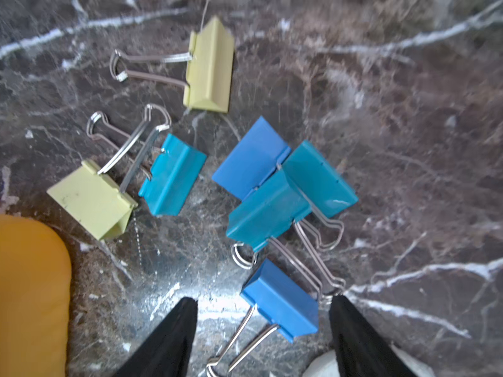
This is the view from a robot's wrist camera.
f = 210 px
> Left of the end effector or right of it, where's the blue folded-metal clip at pixel (x=284, y=303)?
From what I can see, right.
> find the forward offset of the blue folded-metal clip at pixel (x=284, y=303) from the fingertips along the gripper's axis
(in mm) Roughly is fine.
Roughly 34 mm ahead of the tips.
